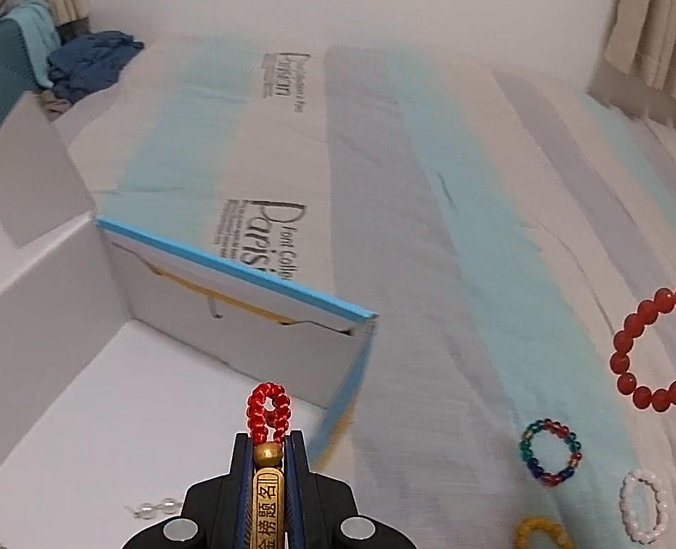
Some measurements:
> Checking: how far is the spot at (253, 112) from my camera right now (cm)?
Close to 75.1 centimeters.
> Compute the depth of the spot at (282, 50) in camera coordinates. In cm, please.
It's roughly 93.6 centimeters from the lens.
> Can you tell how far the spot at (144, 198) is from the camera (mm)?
The camera is 533 millimeters from the spot at (144, 198).
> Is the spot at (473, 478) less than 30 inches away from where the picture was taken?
yes
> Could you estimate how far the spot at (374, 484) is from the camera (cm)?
28.7 centimeters or so.
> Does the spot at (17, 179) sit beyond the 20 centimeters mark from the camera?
yes
